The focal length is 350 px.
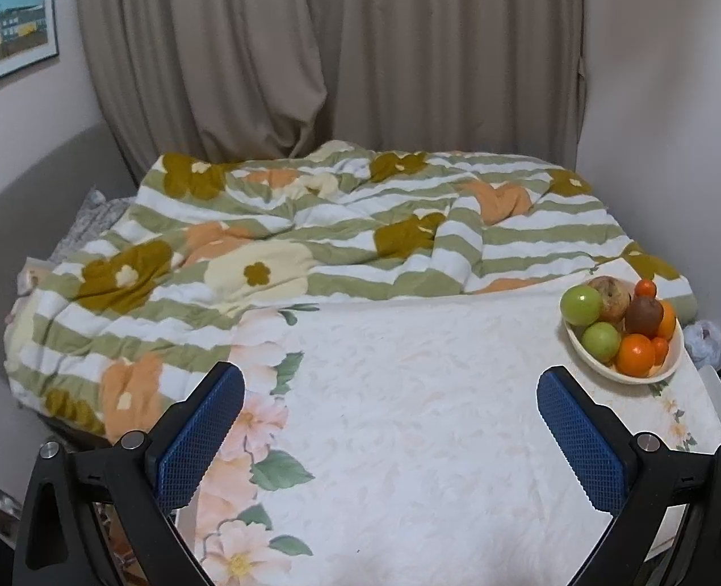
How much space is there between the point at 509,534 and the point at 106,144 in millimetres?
1814

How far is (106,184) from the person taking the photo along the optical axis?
1.181 m

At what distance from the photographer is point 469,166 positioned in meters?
1.204

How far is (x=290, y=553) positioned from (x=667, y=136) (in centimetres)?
129.9

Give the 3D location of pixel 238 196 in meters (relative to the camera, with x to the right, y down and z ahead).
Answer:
(-0.389, -0.294, 1.023)

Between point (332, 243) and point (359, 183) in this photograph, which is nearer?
point (332, 243)

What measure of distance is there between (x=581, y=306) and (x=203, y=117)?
56.68 inches

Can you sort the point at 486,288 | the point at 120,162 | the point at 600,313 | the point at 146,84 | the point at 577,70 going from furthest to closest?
1. the point at 120,162
2. the point at 146,84
3. the point at 577,70
4. the point at 486,288
5. the point at 600,313

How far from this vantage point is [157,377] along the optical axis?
25.60 inches

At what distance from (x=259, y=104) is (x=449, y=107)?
2.596 feet

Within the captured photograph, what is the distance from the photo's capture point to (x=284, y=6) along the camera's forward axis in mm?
924

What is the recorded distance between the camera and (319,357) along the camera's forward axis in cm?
44.2

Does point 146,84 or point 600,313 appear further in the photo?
point 146,84

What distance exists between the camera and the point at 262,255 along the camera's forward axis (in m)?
0.853

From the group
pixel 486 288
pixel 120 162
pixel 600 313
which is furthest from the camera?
pixel 120 162

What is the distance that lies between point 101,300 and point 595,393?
42.73 inches

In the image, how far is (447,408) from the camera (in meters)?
0.371

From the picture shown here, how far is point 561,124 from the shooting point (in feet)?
4.038

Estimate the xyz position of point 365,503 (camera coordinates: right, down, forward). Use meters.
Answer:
(0.000, 0.210, 0.302)

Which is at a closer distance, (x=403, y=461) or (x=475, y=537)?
(x=475, y=537)

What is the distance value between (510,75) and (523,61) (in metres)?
0.096

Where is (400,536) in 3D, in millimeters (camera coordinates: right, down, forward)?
(32, 233, 273)

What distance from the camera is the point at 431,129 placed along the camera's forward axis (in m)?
1.389
